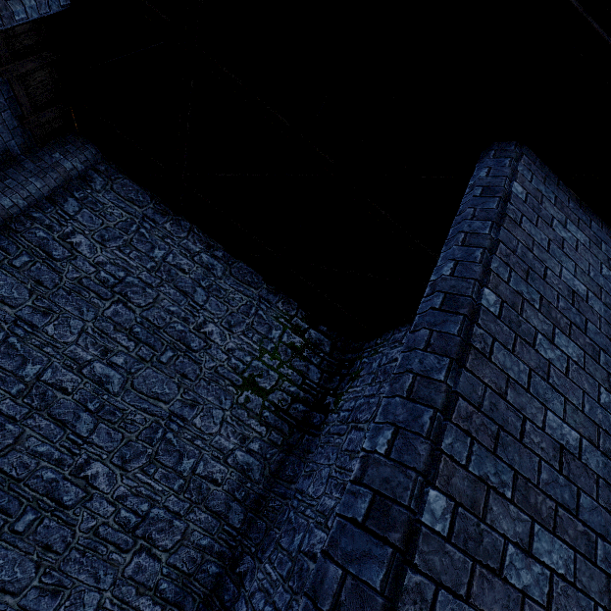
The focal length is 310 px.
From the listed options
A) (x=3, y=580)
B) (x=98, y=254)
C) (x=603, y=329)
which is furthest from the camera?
(x=98, y=254)

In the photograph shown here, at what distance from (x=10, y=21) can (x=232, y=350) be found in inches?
257

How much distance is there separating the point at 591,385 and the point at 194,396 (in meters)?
6.68

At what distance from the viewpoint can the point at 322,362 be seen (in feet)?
27.8

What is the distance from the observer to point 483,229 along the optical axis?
2770 mm

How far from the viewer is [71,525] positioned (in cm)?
554

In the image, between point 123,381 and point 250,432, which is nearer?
point 123,381

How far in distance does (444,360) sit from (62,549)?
23.6 ft

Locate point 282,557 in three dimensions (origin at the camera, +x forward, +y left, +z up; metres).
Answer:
(5.22, 0.38, -4.18)

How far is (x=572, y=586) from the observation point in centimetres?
183

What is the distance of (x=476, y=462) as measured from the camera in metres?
1.83

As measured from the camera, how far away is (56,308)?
647cm

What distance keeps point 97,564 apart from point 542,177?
8.87m

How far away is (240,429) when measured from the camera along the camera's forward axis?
716 centimetres

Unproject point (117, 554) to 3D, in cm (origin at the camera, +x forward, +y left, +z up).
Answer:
(566, 340, -449)

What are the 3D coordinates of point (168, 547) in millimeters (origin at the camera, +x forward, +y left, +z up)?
(5977, 2620, -4613)

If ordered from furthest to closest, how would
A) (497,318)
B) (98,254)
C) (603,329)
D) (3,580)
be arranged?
(98,254) → (3,580) → (603,329) → (497,318)

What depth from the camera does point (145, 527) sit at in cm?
594

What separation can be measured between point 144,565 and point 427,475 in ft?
21.8

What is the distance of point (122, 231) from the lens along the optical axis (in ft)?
24.6

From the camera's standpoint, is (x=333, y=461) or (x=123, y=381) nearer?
(x=333, y=461)

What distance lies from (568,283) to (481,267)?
3.62ft
